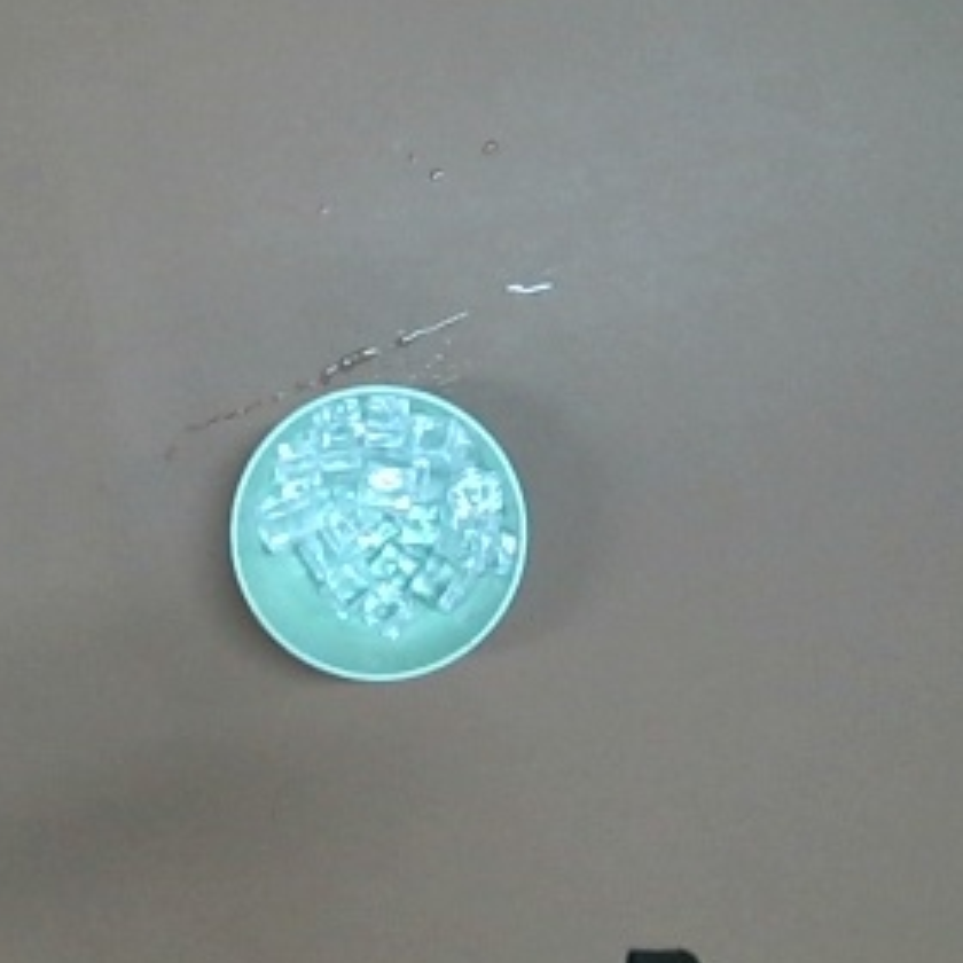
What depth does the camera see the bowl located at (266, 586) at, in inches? 24.4 in
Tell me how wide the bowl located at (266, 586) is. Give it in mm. 135 mm
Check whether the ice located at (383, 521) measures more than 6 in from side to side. no
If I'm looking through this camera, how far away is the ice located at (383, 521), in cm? 62.4 cm
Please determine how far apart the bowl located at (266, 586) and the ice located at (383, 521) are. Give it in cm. 6.2 cm
